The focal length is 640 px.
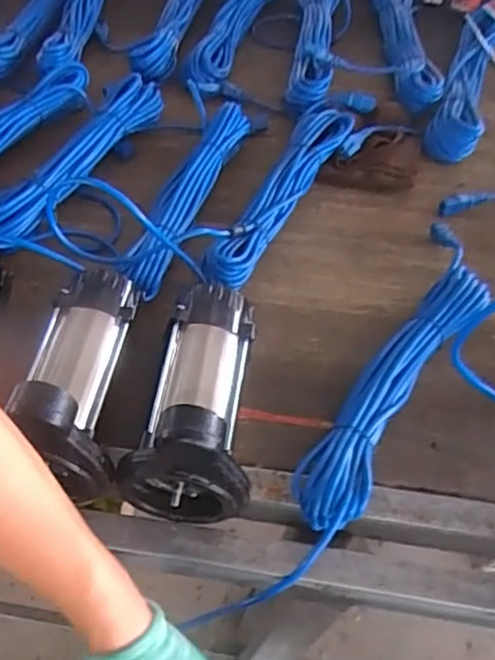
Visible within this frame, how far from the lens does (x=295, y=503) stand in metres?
0.642

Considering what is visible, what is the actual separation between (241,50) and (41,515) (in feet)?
2.874

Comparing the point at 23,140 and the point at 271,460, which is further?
the point at 23,140

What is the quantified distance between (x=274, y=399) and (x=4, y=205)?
0.402m

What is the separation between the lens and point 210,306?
2.201ft

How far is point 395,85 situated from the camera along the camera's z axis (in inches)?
40.44

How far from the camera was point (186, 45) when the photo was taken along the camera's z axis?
1.065 meters

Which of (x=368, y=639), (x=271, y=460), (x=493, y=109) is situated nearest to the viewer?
(x=271, y=460)

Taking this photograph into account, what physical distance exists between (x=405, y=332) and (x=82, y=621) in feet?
1.518

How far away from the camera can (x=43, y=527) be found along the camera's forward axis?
0.405 metres

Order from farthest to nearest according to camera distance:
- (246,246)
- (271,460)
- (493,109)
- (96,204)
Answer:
(493,109)
(96,204)
(246,246)
(271,460)

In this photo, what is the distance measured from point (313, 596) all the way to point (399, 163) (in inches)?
23.28

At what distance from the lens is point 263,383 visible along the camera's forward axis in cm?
72.1

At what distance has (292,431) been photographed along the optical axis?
0.693m

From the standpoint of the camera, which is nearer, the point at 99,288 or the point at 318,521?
the point at 318,521

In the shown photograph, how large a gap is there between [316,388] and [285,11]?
757mm

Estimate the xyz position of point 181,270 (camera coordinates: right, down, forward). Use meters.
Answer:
(-0.088, -0.075, 0.826)

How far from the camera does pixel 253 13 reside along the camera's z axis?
1.127 metres

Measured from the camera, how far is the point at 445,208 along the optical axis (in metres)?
0.896

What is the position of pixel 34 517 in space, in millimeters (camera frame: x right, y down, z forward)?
(-141, 124, 402)

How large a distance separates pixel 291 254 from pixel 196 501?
0.359m

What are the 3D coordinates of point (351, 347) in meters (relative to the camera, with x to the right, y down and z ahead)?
(0.116, 0.023, 0.761)

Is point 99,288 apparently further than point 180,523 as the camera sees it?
Yes
